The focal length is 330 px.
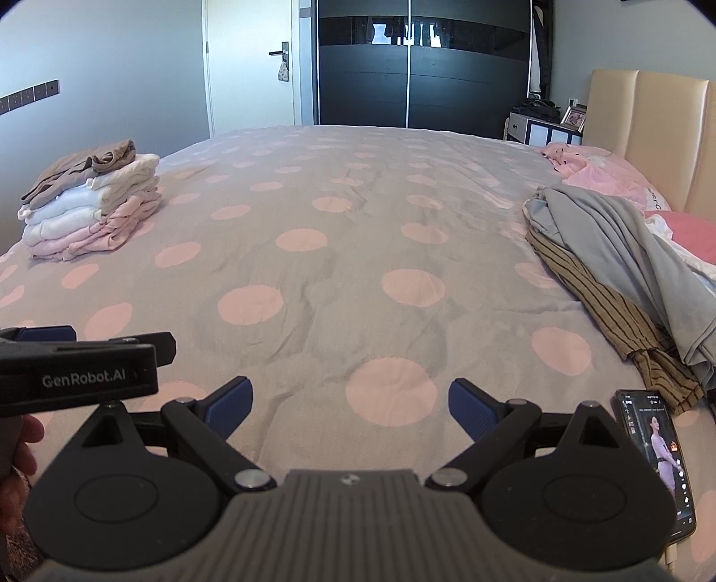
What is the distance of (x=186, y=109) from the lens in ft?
6.763

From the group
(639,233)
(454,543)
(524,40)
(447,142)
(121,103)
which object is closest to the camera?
(454,543)

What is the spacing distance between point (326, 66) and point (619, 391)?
2.643 m

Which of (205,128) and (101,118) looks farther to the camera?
(205,128)

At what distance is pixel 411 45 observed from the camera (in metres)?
1.865

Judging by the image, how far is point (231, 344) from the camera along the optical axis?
0.975 ft

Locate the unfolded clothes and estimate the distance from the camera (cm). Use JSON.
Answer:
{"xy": [627, 250], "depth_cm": 33.8}

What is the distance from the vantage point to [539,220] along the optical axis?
48.4 cm

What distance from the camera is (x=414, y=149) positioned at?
3.359 feet

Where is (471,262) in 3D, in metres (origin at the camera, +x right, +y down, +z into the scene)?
(0.155, -0.052, 0.428)

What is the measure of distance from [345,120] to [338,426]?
2.553m

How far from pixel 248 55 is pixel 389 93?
1160 mm

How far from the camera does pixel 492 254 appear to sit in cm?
44.6

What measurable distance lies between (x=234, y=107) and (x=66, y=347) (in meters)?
2.883

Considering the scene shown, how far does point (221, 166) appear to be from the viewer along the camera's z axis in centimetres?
85.6

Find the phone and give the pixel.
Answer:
(655, 452)

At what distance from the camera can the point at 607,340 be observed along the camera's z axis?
0.297 m

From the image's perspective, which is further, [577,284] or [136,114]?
[136,114]

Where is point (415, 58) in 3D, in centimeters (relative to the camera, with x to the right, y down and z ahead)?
(42.8, -172.8, 191.9)
